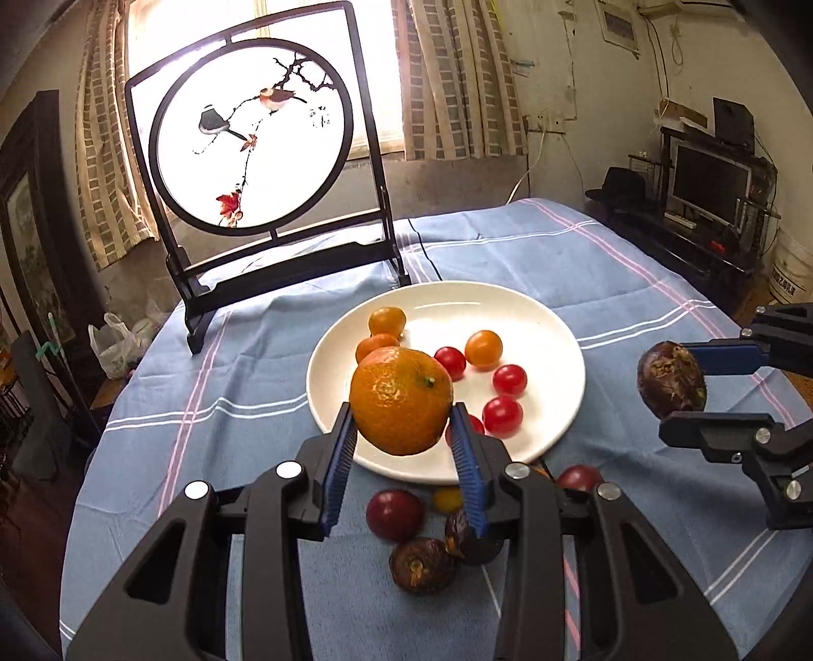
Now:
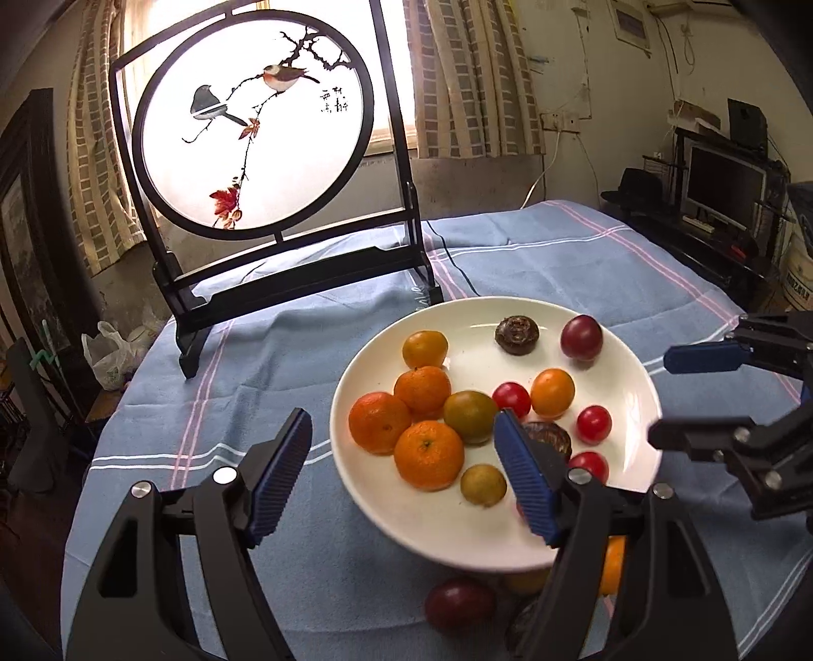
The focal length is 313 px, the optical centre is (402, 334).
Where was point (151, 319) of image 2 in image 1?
[155, 311]
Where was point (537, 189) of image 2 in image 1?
[521, 188]
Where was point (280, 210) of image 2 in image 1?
[275, 211]
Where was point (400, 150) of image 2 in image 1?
[375, 160]
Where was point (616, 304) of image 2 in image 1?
[567, 288]
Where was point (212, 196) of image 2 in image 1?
[218, 199]
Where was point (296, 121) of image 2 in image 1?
[288, 136]
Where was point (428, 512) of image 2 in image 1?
hidden
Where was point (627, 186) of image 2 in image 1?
[610, 184]
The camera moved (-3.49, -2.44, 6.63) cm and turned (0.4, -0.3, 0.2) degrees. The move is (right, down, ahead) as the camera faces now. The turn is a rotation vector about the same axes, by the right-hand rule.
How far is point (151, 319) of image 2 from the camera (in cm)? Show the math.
Match in image 1: (155, 311)
Lens distortion: too large to triangulate
Depth by eye ≈ 93.1 cm
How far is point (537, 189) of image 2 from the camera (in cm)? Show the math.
Match in image 1: (521, 188)
Lens distortion: too large to triangulate
Depth by eye ≈ 101.7 cm
